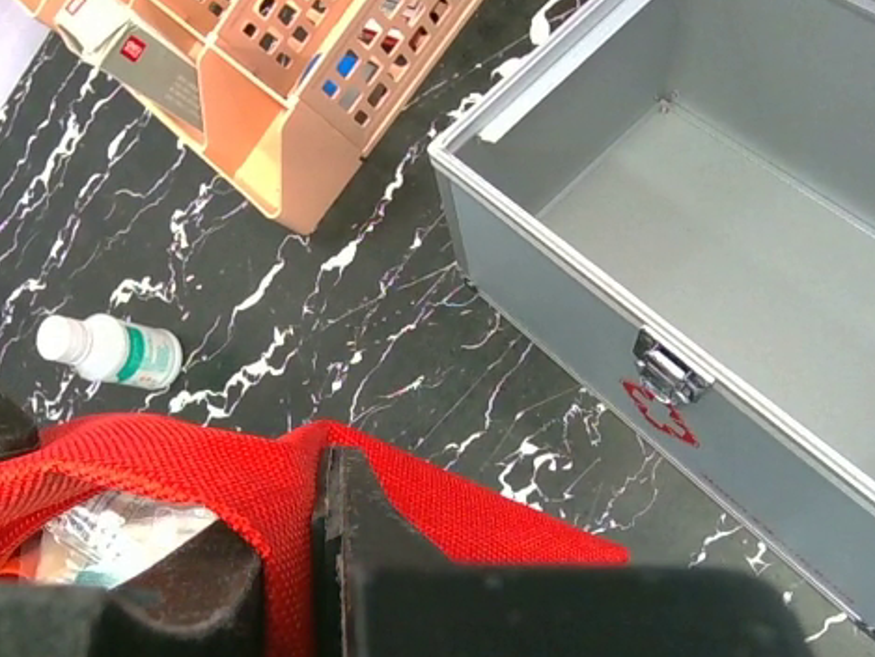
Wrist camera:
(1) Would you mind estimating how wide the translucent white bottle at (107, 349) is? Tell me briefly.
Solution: The real width of the translucent white bottle at (107, 349) is roughly 0.043 meters.
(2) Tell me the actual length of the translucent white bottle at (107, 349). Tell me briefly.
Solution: Along its longest axis, the translucent white bottle at (107, 349) measures 0.103 meters.
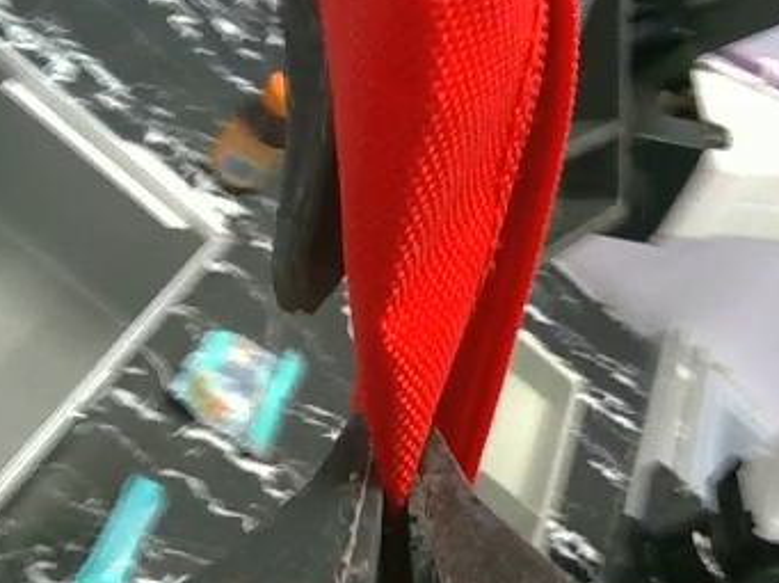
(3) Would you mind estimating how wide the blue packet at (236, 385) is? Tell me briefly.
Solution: The real width of the blue packet at (236, 385) is roughly 0.073 meters.
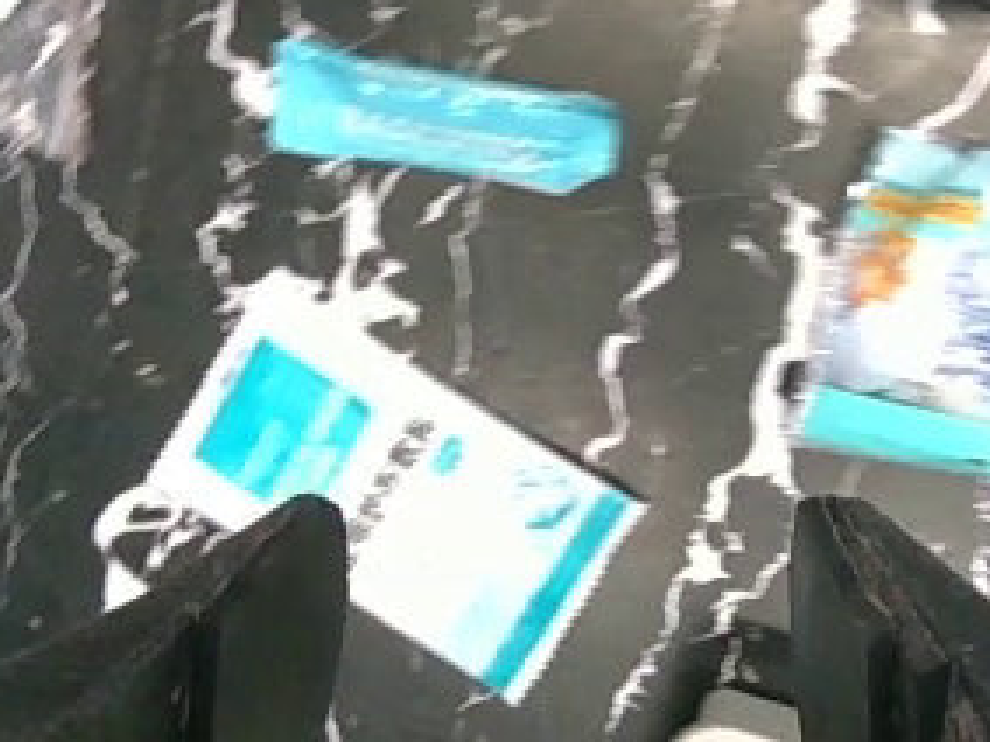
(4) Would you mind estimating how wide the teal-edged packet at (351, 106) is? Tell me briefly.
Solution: The real width of the teal-edged packet at (351, 106) is roughly 0.021 meters.
